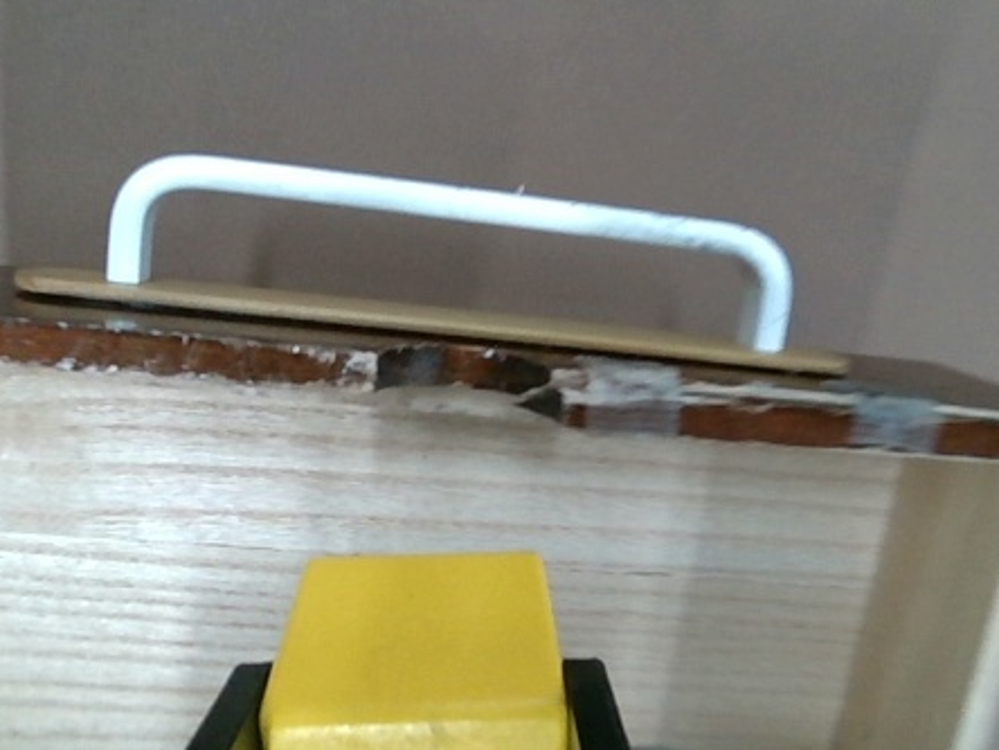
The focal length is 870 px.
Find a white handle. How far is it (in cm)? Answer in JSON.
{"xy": [163, 176], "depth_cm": 19.4}
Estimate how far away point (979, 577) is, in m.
0.24
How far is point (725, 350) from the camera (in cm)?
21.2
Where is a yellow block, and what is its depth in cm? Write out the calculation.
Pixel: (412, 717)
Opposite edges: (264, 737), (565, 737)
Apparent span = 565 − 264 = 301 px
Physical span ≈ 4.7 cm
Distance from the camera = focal length × physical span ÷ apparent span = 870 × 4.7 ÷ 301 = 13.6 cm
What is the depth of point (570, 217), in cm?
20.6
